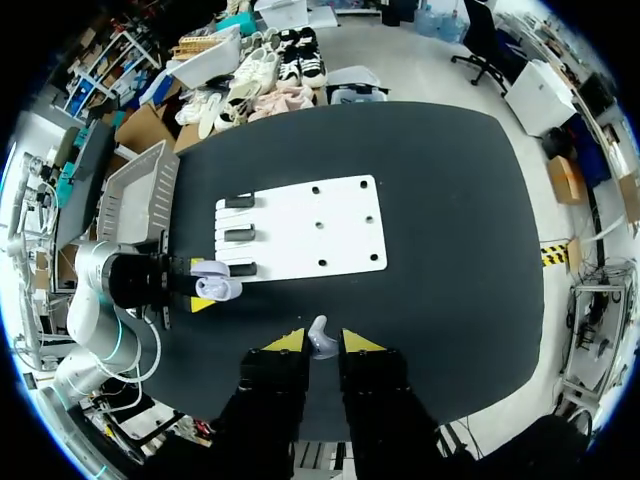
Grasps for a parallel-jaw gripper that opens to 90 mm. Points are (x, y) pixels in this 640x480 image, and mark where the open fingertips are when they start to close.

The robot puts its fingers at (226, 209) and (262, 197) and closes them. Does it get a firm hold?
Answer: Yes

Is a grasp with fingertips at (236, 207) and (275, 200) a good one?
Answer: No

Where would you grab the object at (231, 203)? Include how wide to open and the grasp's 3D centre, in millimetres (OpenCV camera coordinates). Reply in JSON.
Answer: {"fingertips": [[243, 193], [243, 214]], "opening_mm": 40, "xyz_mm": [-146, -86, 354]}

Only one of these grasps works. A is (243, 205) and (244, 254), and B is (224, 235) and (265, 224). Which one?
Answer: B

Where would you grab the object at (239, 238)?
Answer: [[226, 243], [266, 230]]

